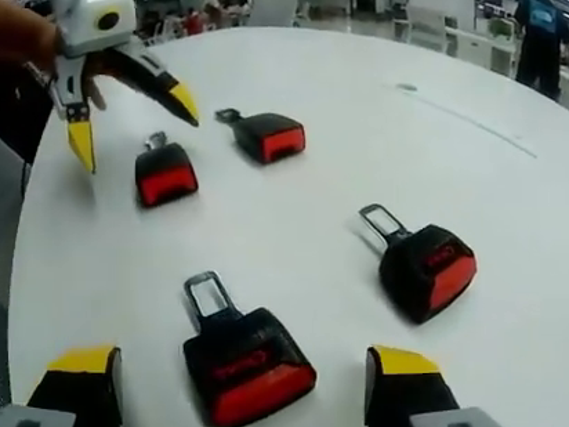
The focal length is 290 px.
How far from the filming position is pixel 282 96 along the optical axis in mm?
458

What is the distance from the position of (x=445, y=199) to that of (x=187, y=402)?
0.26m

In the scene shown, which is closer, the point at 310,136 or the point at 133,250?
the point at 133,250

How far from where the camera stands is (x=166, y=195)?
0.24 metres

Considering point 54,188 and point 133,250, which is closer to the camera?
point 133,250

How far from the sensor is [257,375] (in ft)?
0.36

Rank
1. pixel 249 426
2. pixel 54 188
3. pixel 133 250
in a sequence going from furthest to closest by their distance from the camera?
pixel 54 188
pixel 133 250
pixel 249 426

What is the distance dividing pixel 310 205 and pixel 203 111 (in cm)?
28.2

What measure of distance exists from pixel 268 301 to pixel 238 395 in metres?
0.07

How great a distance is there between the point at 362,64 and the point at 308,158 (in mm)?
473

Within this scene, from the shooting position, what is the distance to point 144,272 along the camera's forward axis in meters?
0.19

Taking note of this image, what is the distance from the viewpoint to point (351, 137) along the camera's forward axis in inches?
13.28

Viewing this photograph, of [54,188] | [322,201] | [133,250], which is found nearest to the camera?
[133,250]

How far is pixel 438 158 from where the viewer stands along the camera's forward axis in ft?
1.00

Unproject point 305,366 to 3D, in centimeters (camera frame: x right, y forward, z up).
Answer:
(1.1, 11.4, -6.5)

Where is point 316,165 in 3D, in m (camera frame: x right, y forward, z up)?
(0.033, 0.289, 0.048)

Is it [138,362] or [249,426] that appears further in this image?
[138,362]

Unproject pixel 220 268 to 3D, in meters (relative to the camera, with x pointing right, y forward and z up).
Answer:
(-0.043, 0.190, -0.037)

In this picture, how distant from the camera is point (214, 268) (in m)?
0.19

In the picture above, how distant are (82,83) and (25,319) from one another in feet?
0.72

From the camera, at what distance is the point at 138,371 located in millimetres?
130

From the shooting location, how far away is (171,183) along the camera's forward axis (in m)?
0.23

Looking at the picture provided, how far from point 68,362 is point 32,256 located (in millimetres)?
201
